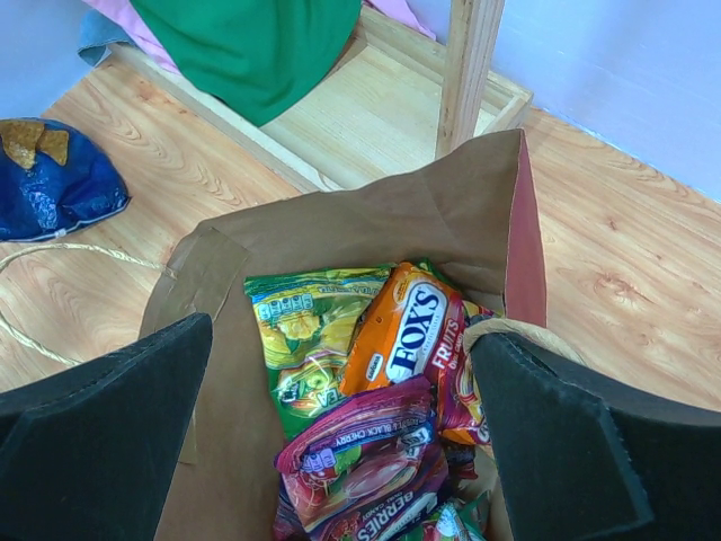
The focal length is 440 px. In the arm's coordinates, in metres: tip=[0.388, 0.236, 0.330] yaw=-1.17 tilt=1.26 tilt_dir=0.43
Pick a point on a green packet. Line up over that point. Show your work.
Green packet: pixel (309, 312)
Where the gripper would land: (369, 390)
Gap right in the image: about -0.044 m
Gap up in the image: about 0.057 m
Image right, in the arm's axes = (cos(yaw), sin(yaw)) = (cos(-1.17), sin(-1.17)) = (0.390, -0.921)
Image up, in the arm's axes = (-sin(yaw), cos(yaw)) = (0.921, 0.390)
Move = gap right * image right + gap up * image up = -0.044 * (0.390, -0.921) + 0.057 * (0.921, 0.390) = (0.035, 0.063) m
Goal = tip + move = (0.388, 0.236) + (0.035, 0.063) = (0.423, 0.299) m
Length of the move = sqrt(0.035^2 + 0.063^2) = 0.072 m
Lined up already (within 0.02 m)? 0.072 >= 0.02, so no
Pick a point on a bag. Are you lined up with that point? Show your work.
Bag: pixel (278, 237)
Where the gripper would land: (369, 390)
Gap right in the image: about -0.061 m
Gap up in the image: about 0.103 m
Image right, in the arm's axes = (cos(yaw), sin(yaw)) = (cos(-1.17), sin(-1.17)) = (0.390, -0.921)
Image up, in the arm's axes = (-sin(yaw), cos(yaw)) = (0.921, 0.390)
Move = gap right * image right + gap up * image up = -0.061 * (0.390, -0.921) + 0.103 * (0.921, 0.390) = (0.071, 0.096) m
Goal = tip + move = (0.388, 0.236) + (0.071, 0.096) = (0.459, 0.332) m
Length of the move = sqrt(0.071^2 + 0.096^2) = 0.119 m
Lined up (within 0.02 m)? 0.119 >= 0.02, so no
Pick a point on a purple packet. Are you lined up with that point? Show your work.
Purple packet: pixel (364, 473)
Where the gripper would land: (369, 390)
Gap right in the image: about -0.004 m
Gap up in the image: about -0.055 m
Image right, in the arm's axes = (cos(yaw), sin(yaw)) = (cos(-1.17), sin(-1.17)) = (0.390, -0.921)
Image up, in the arm's axes = (-sin(yaw), cos(yaw)) = (0.921, 0.390)
Move = gap right * image right + gap up * image up = -0.004 * (0.390, -0.921) + (-0.055) * (0.921, 0.390) = (-0.052, -0.018) m
Goal = tip + move = (0.388, 0.236) + (-0.052, -0.018) = (0.336, 0.218) m
Length of the move = sqrt((-0.052)^2 + (-0.018)^2) = 0.055 m
Lined up (within 0.02 m)? 0.055 >= 0.02, so no
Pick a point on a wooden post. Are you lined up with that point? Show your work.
Wooden post: pixel (474, 17)
Where the gripper would land: (369, 390)
Gap right in the image: about 0.080 m
Gap up in the image: about 0.226 m
Image right, in the arm's axes = (cos(yaw), sin(yaw)) = (cos(-1.17), sin(-1.17)) = (0.390, -0.921)
Image up, in the arm's axes = (-sin(yaw), cos(yaw)) = (0.921, 0.390)
Move = gap right * image right + gap up * image up = 0.080 * (0.390, -0.921) + 0.226 * (0.921, 0.390) = (0.239, 0.014) m
Goal = tip + move = (0.388, 0.236) + (0.239, 0.014) = (0.627, 0.250) m
Length of the move = sqrt(0.239^2 + 0.014^2) = 0.239 m
Lined up (within 0.02 m)? 0.239 >= 0.02, so no
